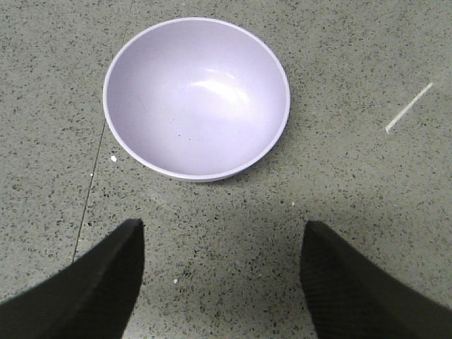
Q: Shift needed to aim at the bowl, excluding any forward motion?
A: left: 0.9 in, up: 0.6 in
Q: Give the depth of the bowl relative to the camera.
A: 11.9 in
